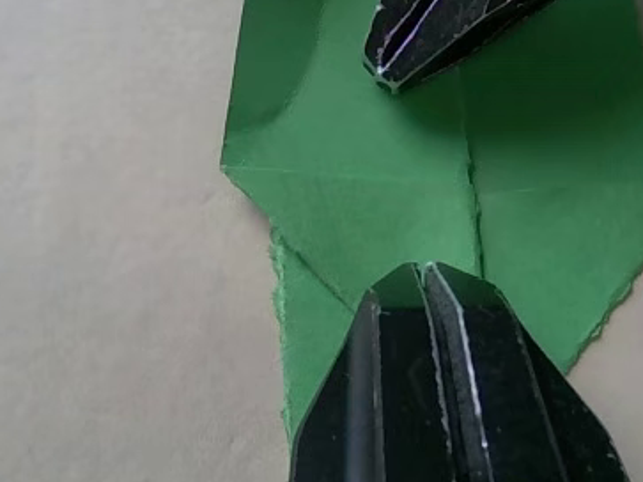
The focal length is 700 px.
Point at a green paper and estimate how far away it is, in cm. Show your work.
Position in the image: (532, 169)
Endpoints: (223, 144), (642, 39)
Size in the image = sqrt((642 - 223)^2 + (144 - 39)^2) = 432 px
Actual size ≈ 7.6 cm
Depth = focal length * actual size / size in the image = 700 * 7.6 / 432 = 12.3 cm
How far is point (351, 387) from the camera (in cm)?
6.8
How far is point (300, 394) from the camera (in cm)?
9.6
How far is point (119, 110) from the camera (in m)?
0.115
